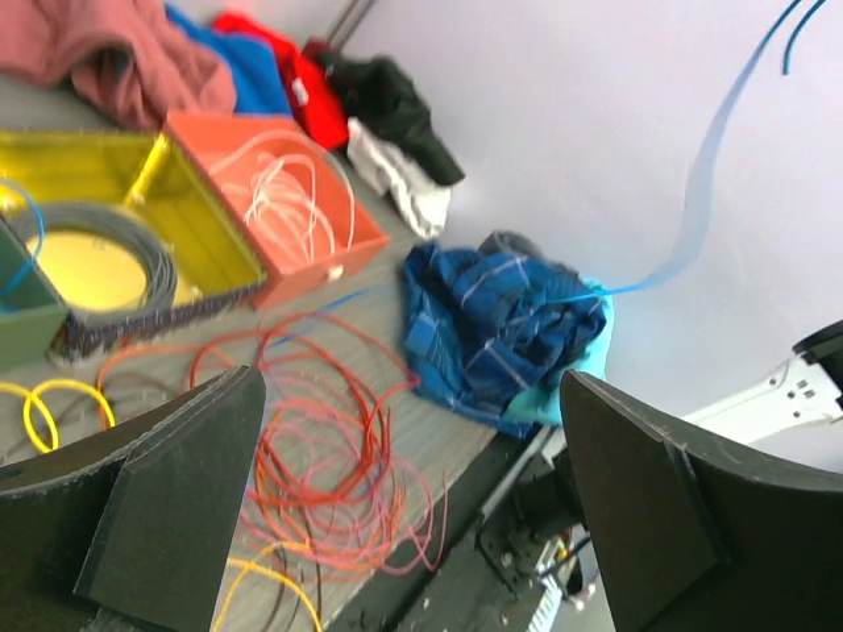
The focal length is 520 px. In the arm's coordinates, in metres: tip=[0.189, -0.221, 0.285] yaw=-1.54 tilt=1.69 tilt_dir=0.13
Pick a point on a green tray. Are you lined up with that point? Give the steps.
Green tray: at (33, 312)
Spot straight below the gripper: below the picture
Error right in the picture ~ -0.118 m
Error up in the picture ~ 0.121 m
Picture right, in the arm's axes = (cos(yaw), sin(yaw)) = (cos(-1.54), sin(-1.54)) = (0.031, -1.000)
Picture up, in the arm's axes = (-sin(yaw), cos(yaw)) = (1.000, 0.031)
Move = error right * picture right + error up * picture up = -0.118 * (0.031, -1.000) + 0.121 * (1.000, 0.031) = (0.117, 0.122) m
New position = tip + move = (0.189, -0.221) + (0.117, 0.122) = (0.306, -0.099) m
Distance to move = sqrt(0.117**2 + 0.122**2) = 0.169 m
Lined up (within 0.02 m)? 0.169 >= 0.02, so no
